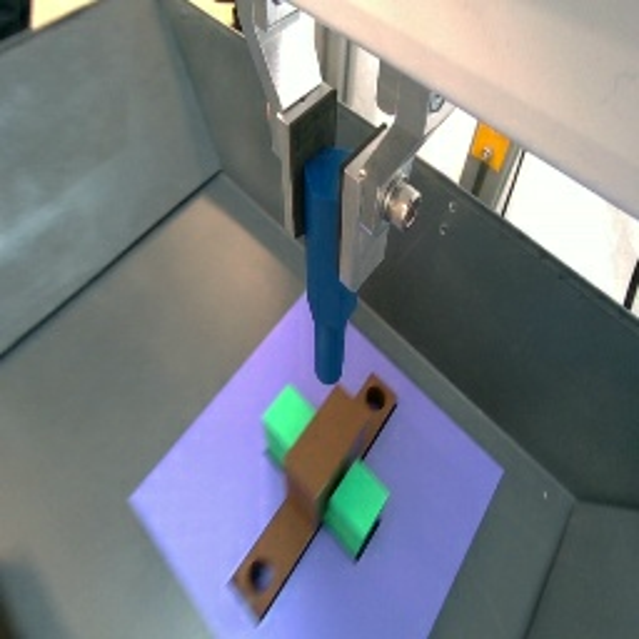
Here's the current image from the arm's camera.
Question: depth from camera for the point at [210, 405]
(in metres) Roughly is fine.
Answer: 0.36 m.

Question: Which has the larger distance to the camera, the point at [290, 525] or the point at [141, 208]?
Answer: The point at [141, 208].

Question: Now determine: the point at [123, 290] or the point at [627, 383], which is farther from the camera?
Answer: The point at [123, 290].

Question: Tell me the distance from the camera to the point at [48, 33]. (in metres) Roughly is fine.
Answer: 0.45 m.

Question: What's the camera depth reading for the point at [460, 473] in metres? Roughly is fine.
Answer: 0.34 m.

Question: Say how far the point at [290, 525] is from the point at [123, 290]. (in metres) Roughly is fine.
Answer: 0.32 m.

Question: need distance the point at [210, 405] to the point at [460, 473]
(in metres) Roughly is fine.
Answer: 0.23 m.

